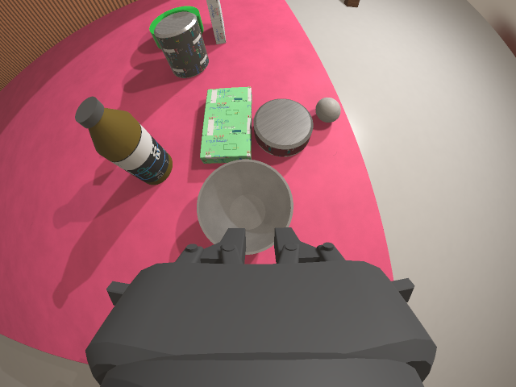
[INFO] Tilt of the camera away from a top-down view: 14 deg
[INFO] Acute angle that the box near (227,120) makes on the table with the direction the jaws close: 90 deg
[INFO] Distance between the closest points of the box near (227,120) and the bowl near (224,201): 1 inch
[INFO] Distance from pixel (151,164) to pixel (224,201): 4 inches
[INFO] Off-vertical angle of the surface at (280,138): 90 deg
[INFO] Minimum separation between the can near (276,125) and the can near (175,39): 6 inches
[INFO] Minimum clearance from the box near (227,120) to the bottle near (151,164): 2 inches
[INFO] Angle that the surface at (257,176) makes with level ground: 59 deg
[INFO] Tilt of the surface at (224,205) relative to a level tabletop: 50 deg
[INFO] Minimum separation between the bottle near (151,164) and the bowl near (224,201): 3 inches
